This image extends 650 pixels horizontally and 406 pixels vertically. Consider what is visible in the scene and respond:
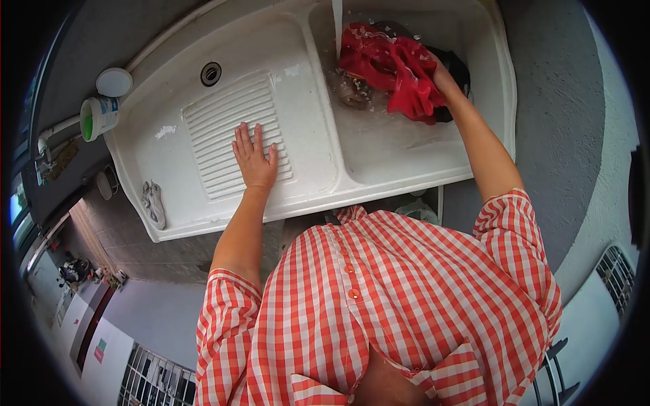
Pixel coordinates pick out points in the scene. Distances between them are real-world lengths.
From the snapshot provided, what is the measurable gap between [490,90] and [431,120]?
258 mm

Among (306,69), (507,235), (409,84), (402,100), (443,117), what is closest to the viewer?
(507,235)

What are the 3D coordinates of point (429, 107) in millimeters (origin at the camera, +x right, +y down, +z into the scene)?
(187, -169, 327)

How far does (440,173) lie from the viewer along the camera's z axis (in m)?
0.448

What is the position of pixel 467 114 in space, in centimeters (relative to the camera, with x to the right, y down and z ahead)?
(24.5, -14.7, 28.4)

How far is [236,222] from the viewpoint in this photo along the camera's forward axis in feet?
1.157

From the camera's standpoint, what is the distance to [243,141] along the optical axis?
43.7cm

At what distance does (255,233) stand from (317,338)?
24.6 cm

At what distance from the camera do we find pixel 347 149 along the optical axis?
566 millimetres

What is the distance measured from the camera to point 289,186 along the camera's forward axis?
1.621 feet

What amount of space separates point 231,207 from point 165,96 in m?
0.400

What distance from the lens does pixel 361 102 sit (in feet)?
1.617

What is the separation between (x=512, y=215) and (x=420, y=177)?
268mm

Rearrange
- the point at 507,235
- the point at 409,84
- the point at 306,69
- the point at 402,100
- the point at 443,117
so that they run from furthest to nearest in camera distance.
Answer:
the point at 443,117 > the point at 306,69 > the point at 402,100 > the point at 409,84 > the point at 507,235

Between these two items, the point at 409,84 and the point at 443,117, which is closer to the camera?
the point at 409,84

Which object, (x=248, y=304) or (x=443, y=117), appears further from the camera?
(x=443, y=117)

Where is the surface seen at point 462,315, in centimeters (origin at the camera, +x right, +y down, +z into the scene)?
(13.2, 11.6, 15.0)

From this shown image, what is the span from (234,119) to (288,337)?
0.459 m

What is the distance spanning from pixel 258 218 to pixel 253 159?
138 mm

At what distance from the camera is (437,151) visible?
568 mm

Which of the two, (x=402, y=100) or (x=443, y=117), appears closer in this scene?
(x=402, y=100)

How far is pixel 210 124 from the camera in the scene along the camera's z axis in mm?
439

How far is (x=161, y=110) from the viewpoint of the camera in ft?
1.385
